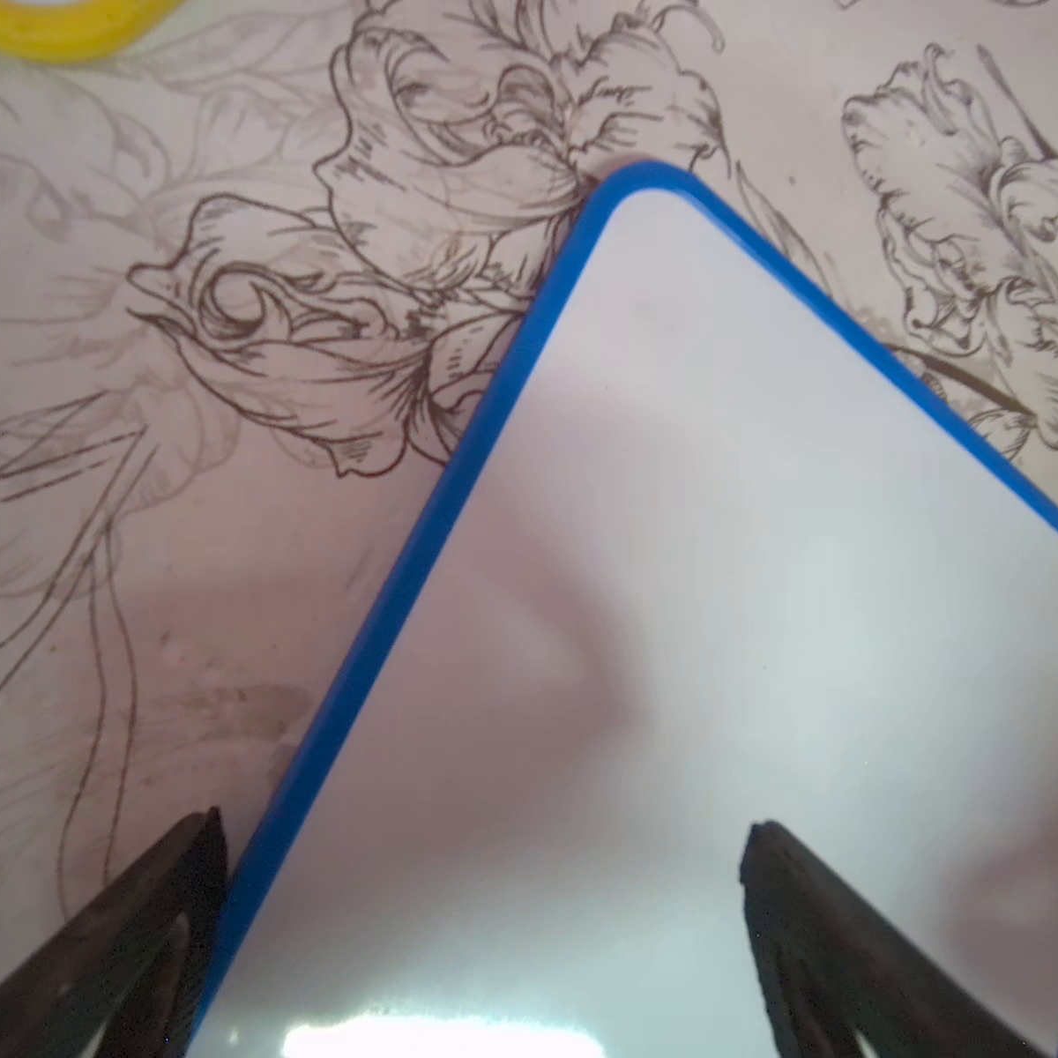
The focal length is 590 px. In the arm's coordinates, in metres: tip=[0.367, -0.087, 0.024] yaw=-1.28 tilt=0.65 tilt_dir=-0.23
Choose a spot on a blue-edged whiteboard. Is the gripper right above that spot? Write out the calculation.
Blue-edged whiteboard: at (736, 600)
Spot straight below the gripper: (460, 817)
Gap right in the image ≈ 0.063 m
Gap up in the image ≈ 0.035 m
Image right, in the arm's axes = (cos(yaw), sin(yaw)) = (cos(-1.28), sin(-1.28)) = (0.287, -0.958)
Image up, in the arm's axes = (-sin(yaw), cos(yaw)) = (0.958, 0.287)
Move = gap right × image right + gap up × image up = 0.063 × (0.287, -0.958) + 0.035 × (0.958, 0.287) = (0.052, -0.050) m
Goal = tip + move = (0.367, -0.087) + (0.052, -0.050) = (0.419, -0.137) m
Distance to move = √(0.052² + (-0.050)²) = 0.072 m
Lined up (within 0.02 m)? 0.072 ≥ 0.02, so no
